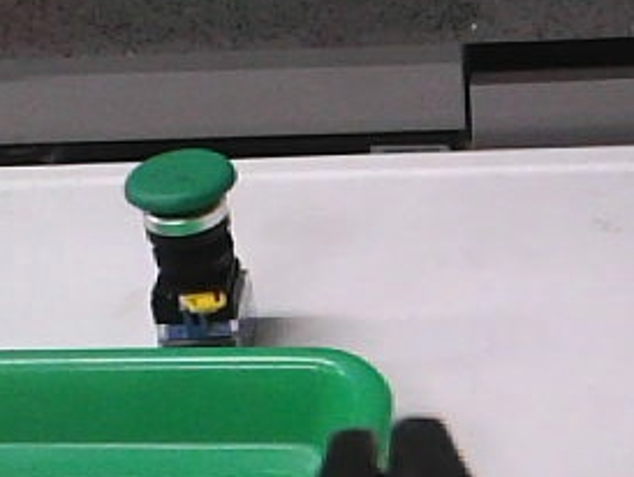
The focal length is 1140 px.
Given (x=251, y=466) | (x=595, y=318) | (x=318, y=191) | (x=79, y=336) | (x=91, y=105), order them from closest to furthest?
(x=251, y=466) → (x=595, y=318) → (x=79, y=336) → (x=318, y=191) → (x=91, y=105)

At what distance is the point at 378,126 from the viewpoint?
1.850 feet

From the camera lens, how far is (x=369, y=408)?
1.187ft

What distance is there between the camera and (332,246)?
0.491 meters

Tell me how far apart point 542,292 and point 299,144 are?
179 millimetres

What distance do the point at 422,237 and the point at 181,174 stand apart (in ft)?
0.435

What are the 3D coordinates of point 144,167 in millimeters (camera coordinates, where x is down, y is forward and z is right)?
(-25, 403, -60)

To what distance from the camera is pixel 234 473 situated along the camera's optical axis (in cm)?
37.8

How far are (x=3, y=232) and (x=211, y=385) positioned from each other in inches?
7.53

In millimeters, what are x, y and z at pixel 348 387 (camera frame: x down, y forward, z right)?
(48, 372, 10)

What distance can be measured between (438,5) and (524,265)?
0.126 m

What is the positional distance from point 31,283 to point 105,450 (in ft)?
0.403

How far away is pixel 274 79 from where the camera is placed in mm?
556

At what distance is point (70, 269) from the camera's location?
500 mm

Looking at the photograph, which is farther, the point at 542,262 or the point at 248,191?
the point at 248,191

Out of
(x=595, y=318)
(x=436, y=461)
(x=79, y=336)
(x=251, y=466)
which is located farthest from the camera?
(x=79, y=336)

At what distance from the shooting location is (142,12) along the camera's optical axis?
1.734ft

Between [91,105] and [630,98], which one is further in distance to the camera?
[91,105]

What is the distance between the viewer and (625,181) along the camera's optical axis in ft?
1.661

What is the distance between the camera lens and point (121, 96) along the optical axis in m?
0.571

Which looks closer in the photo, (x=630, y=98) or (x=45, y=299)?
(x=45, y=299)

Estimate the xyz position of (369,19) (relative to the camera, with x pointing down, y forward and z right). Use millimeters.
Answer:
(-99, 513, 24)

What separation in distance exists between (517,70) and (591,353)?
0.602 ft
